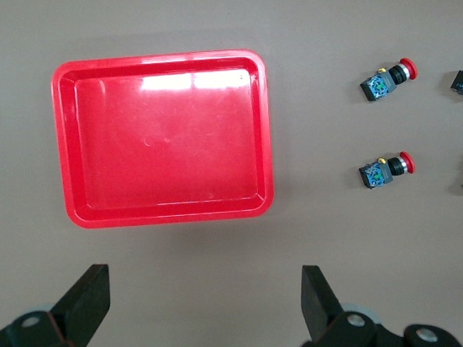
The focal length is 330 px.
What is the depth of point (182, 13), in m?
0.519
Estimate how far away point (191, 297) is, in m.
0.567
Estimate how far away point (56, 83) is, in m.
0.498
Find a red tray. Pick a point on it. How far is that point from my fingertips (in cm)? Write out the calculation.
Where the fingertips would meet: at (206, 272), depth ≈ 16.4 cm
Red tray: at (161, 137), depth ≈ 53.8 cm
Ahead = object depth − fingertip depth = 53.8 − 16.4 = 37.4 cm
Right of the fingertips ≈ -9.7 cm
Down from the fingertips ≈ -8.1 cm
Total distance = √(ahead² + right² + down²) = √(37.4² + (-9.7)² + (-8.1)²) = 39.5 cm
